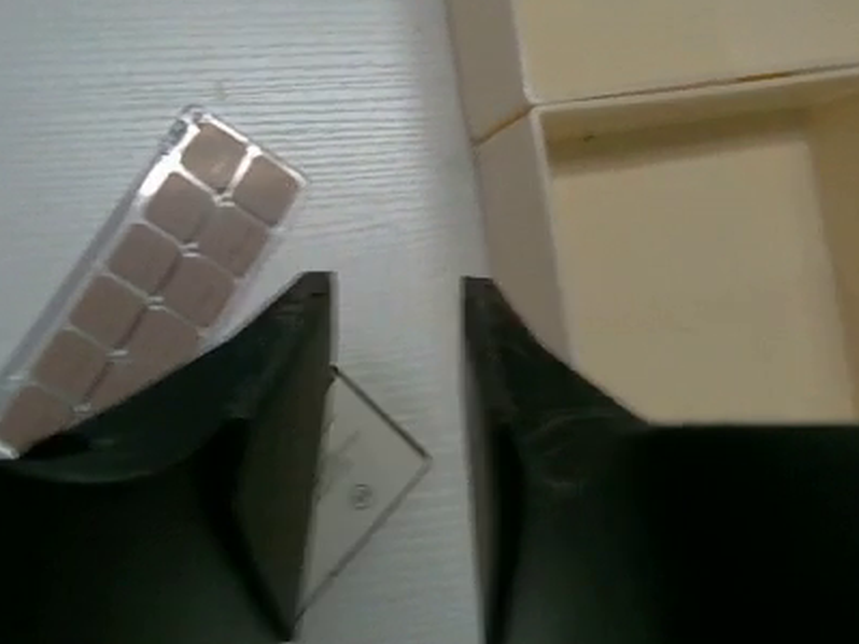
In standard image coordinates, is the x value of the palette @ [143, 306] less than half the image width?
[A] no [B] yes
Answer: B
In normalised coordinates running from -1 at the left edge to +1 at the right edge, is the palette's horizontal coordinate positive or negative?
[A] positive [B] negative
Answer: B
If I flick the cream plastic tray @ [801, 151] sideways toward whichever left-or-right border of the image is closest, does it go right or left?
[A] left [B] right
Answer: B
